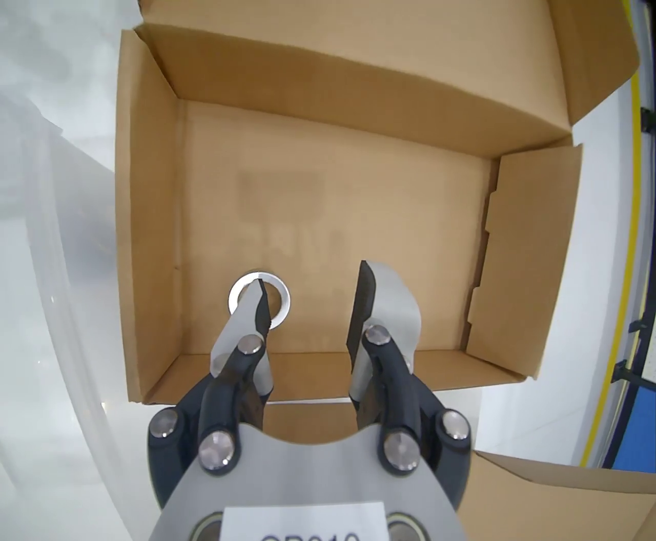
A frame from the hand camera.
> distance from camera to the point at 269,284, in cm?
Approx. 21.6 centimetres.
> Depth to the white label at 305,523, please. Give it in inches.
Approx. 1.7 inches.
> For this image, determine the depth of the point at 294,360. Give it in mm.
Approx. 222 millimetres.
